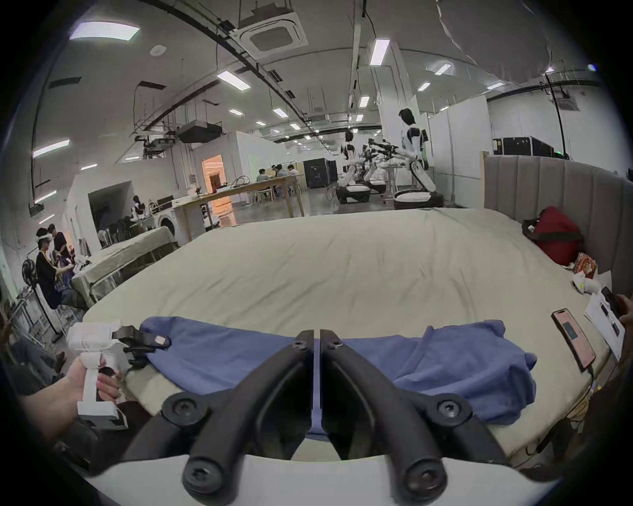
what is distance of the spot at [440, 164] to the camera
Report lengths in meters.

approx. 2.80 m

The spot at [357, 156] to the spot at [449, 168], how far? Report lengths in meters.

approx. 1.79 m

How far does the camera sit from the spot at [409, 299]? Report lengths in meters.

approx. 0.33 m

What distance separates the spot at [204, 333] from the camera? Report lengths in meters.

approx. 0.29 m

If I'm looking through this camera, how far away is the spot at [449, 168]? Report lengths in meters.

approx. 2.54 m

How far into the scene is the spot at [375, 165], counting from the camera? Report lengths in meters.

approx. 4.33 m

